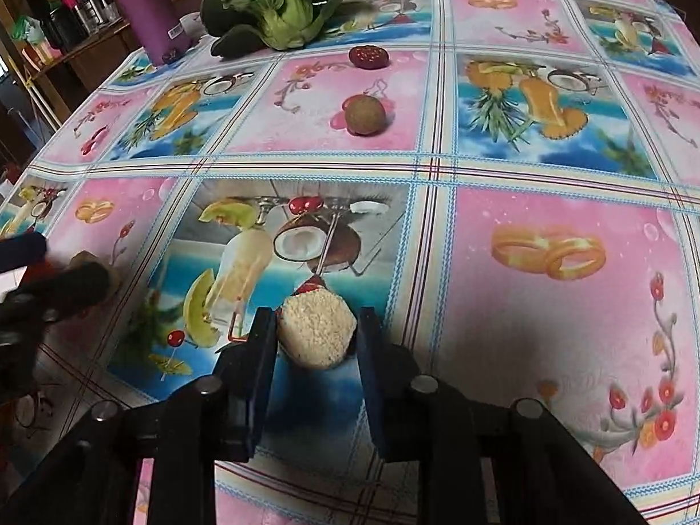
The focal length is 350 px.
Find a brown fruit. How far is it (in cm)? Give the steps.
Location: (364, 114)
Edges: (360, 93), (370, 137)
Apparent size = √((370 − 360)² + (137 − 93)²) = 45 px
Physical size ≈ 2.5 cm
Distance from the camera = focal length × physical size / apparent size = 350 × 2.5 / 45 = 19.4 cm
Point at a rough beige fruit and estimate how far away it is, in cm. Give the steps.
Location: (317, 335)
Edges: (286, 297), (346, 357)
Apparent size = √((346 − 286)² + (357 − 297)²) = 85 px
Physical size ≈ 2.9 cm
Distance from the camera = focal length × physical size / apparent size = 350 × 2.9 / 85 = 11.9 cm
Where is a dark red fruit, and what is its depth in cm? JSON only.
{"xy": [367, 57], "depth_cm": 23.2}
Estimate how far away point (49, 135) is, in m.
1.644
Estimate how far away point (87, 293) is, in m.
0.125
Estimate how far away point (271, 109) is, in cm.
23.8
